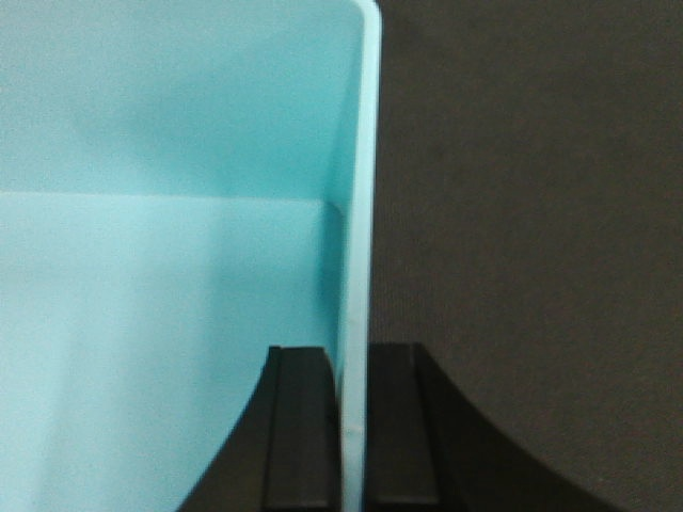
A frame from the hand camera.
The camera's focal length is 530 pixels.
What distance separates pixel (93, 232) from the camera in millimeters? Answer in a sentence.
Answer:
It's about 227 mm away.
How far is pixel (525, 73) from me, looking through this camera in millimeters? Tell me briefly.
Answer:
Approximately 431 mm.
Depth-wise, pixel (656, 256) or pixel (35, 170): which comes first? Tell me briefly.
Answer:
Looks like pixel (35, 170).
